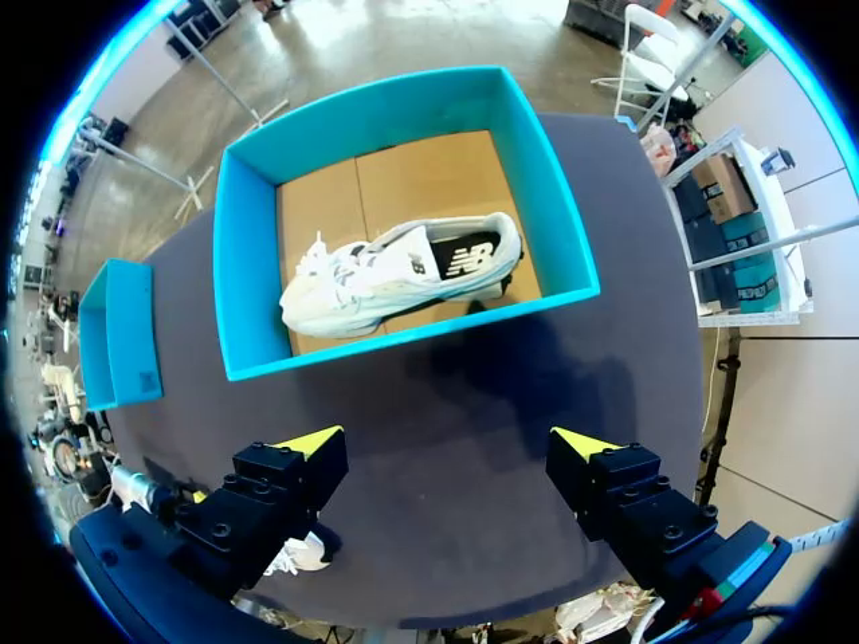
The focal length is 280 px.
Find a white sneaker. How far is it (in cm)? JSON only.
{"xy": [424, 262], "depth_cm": 25.2}
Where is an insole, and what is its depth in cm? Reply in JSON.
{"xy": [461, 255], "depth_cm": 31.7}
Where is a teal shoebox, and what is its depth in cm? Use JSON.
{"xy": [365, 120], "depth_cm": 28.4}
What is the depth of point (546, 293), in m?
0.336
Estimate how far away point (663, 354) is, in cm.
36.4
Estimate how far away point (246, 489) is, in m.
0.057
